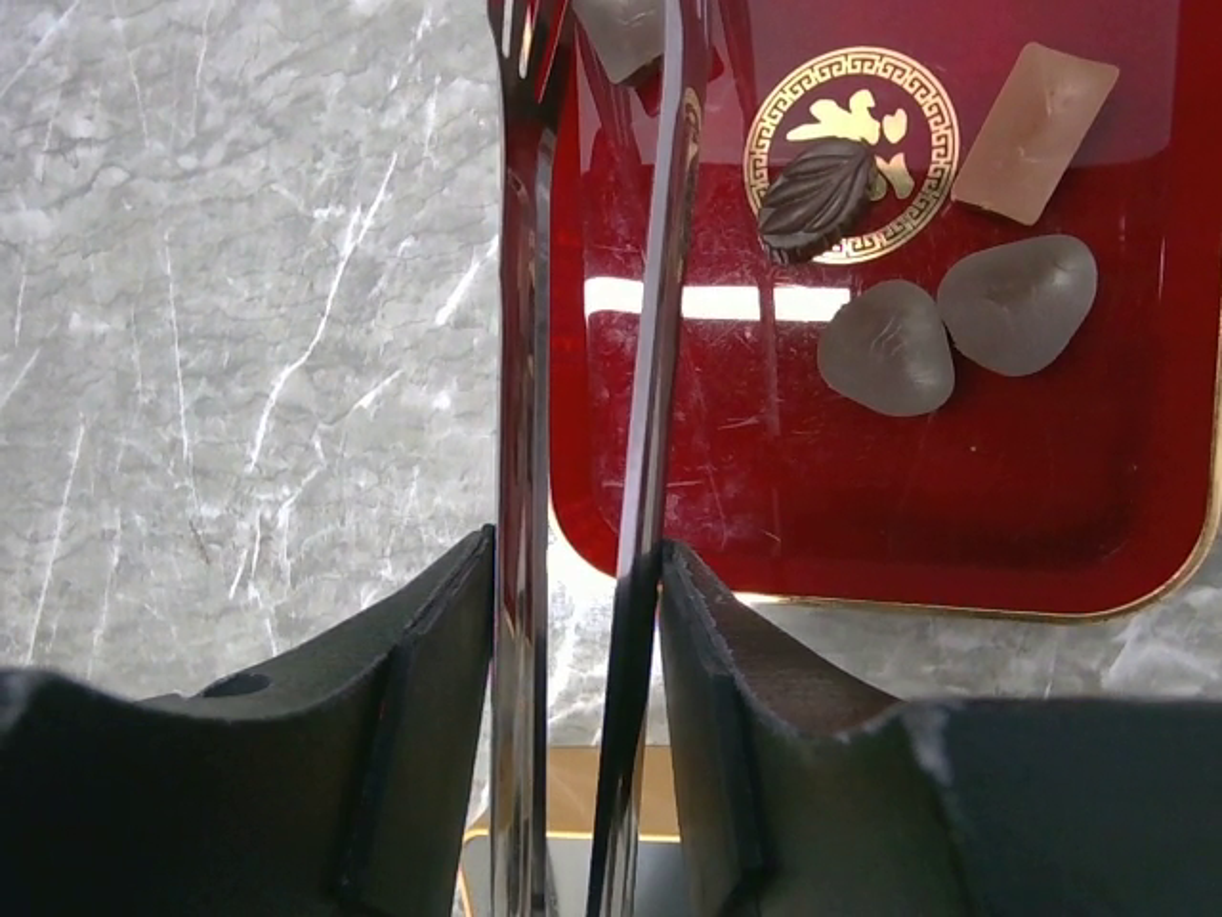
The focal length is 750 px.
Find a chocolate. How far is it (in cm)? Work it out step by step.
Position in the image: (1054, 94)
Endpoints: (991, 110), (1073, 153)
Apparent size = sqrt((1073 - 991)**2 + (153 - 110)**2) = 93 px
True size ~ 2.1 cm
Depth = focal length * true size / apparent size = 750 * 2.1 / 93 = 16.9 cm
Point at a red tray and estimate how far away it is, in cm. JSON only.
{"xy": [1054, 491], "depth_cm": 19.4}
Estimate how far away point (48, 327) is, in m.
0.32
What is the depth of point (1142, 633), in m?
0.19
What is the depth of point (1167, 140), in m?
0.17
